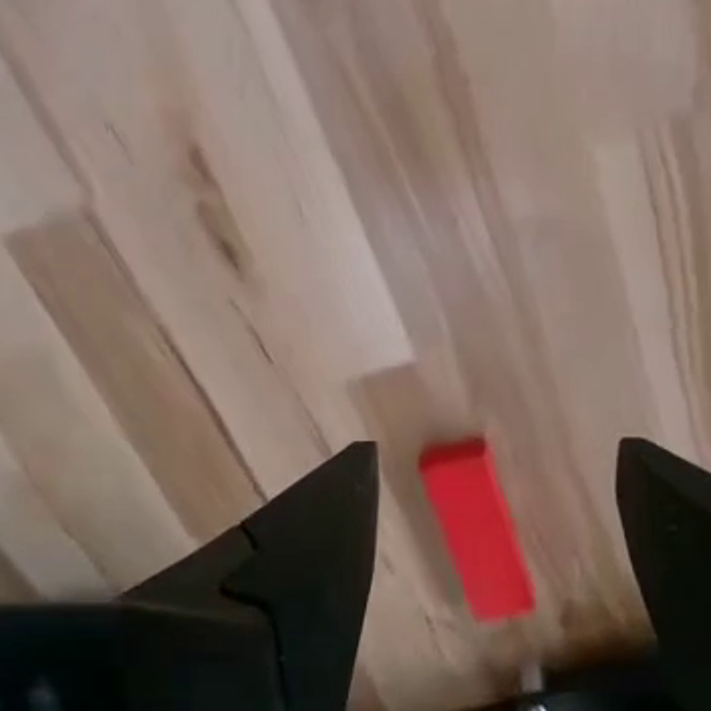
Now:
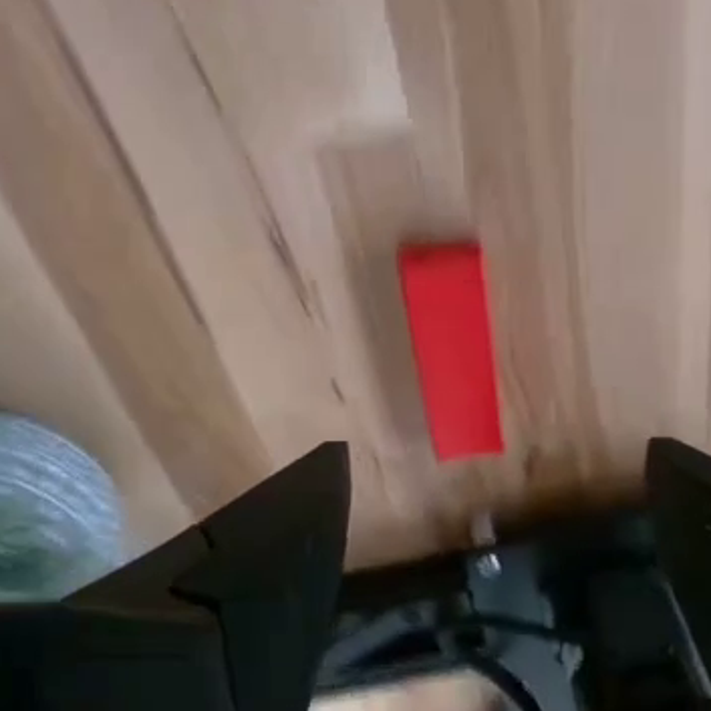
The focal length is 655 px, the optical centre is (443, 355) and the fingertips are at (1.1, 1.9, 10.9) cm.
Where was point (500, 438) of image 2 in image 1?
[531, 594]
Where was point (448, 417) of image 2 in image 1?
[481, 581]
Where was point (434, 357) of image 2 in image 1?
[460, 534]
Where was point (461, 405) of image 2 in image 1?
[491, 569]
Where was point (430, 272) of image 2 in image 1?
[446, 467]
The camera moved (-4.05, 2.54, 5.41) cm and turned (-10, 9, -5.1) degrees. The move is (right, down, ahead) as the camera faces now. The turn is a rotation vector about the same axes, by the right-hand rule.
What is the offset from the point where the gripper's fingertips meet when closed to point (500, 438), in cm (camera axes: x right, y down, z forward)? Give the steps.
Same point in image 1: (531, 594)
Lens distortion: small
With the camera's turn undone = (531, 594) rotated by (10, -9, 5.1) degrees = (410, 472)
Disparity in x = 410 − 500 = -90 px
Pixels from centre = 410 − 443 = -33 px
Depth = (focal length × move right − pixels from centre × move ahead) / disparity = (655 × (-4.05) − (-33) × 5.41) / (-90) = (-2652.75 − (-178.53)) / (-90) = -2474.22 / (-90) = 27.5 cm
Right of the camera = (x − centre x) × depth / focal length = (500 − 443) × 27.5 / 655 = 2.4 cm
Down from the camera = (y − centre y) × depth / focal length = (438 − 355) × 27.5 / 655 = 3.5 cm
Offset = (right, down, depth) − fingertips = (2.4, 3.5, 27.5) − (1.1, 1.9, 10.9) = (1.3, 1.6, 16.6) cm
Between the fingers? no
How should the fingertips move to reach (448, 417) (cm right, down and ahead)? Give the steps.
Same point in image 1: (481, 581)
Lens distortion: small
With the camera's turn undone = (481, 581) rotated by (10, -9, 5.1) degrees = (364, 458)
Disparity in x = 364 − 448 = -84 px
Pixels from centre = 364 − 443 = -79 px
Depth = (focal length × move right − pixels from centre × move ahead) / disparity = (655 × (-4.05) − (-79) × 5.41) / (-84) = (-2652.75 − (-427.39)) / (-84) = -2225.36 / (-84) = 26.5 cm
Right of the camera = (x − centre x) × depth / focal length = (448 − 443) × 26.5 / 655 = 0.2 cm
Down from the camera = (y − centre y) × depth / focal length = (417 − 355) × 26.5 / 655 = 2.5 cm
Offset = (right, down, depth) − fingertips = (0.2, 2.5, 26.5) − (1.1, 1.9, 10.9) = (-0.9, 0.6, 15.6) cm
Between the fingers? no
